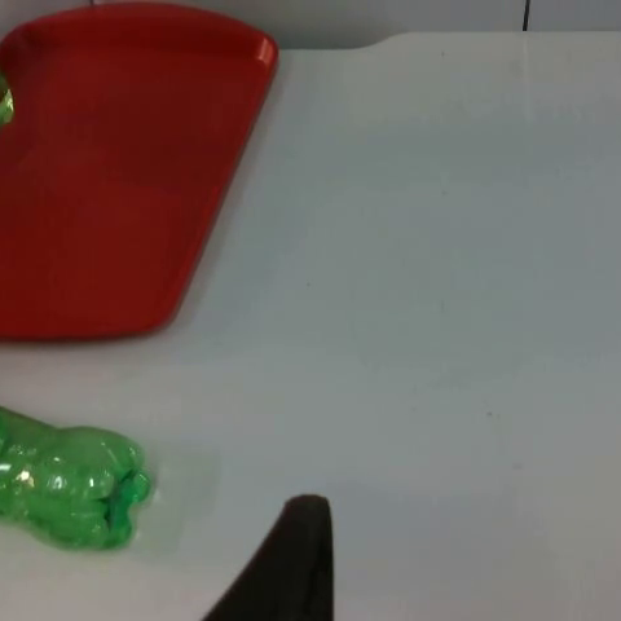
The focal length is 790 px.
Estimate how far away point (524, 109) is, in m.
0.645
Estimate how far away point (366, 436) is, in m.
0.452
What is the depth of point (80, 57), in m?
0.717
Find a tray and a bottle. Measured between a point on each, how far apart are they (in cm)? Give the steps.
Tray: pixel (87, 207), depth ≈ 58.6 cm
Bottle: pixel (70, 484), depth ≈ 38.9 cm
Gap across the image ≈ 17.8 cm
Depth gap = 58.6 - 38.9 = 19.7 cm
Straight-line distance = √(gap across the image² + depth gap²) = √(17.8² + 19.7²) = 26.6 cm
